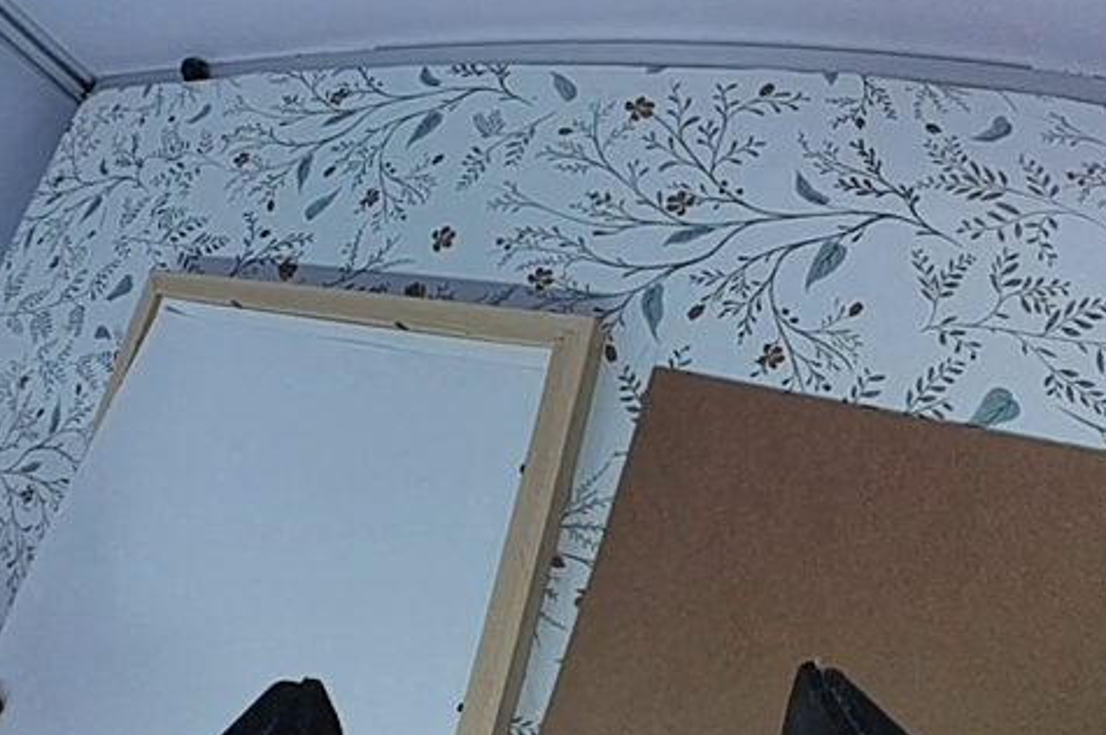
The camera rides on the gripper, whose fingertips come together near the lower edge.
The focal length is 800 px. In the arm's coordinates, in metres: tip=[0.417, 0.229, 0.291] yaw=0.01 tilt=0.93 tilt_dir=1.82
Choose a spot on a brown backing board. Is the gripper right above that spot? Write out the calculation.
Brown backing board: at (1002, 584)
Where the gripper would land: (741, 678)
Offset right in the picture ≈ 0.126 m
Offset up in the picture ≈ 0.027 m
Picture right, in the arm's axes = (cos(yaw), sin(yaw)) = (cos(0.01), sin(0.01)) = (1.000, 0.010)
Picture up, in the arm's axes = (-sin(yaw), cos(yaw)) = (-0.010, 1.000)
Move = offset right × picture right + offset up × picture up = 0.126 × (1.000, 0.010) + 0.027 × (-0.010, 1.000) = (0.126, 0.028) m
Goal = tip + move = (0.417, 0.229) + (0.126, 0.028) = (0.543, 0.257) m
Distance to move = √(0.126² + 0.028²) = 0.129 m
Lined up (within 0.02 m)? 0.129 ≥ 0.02, so no
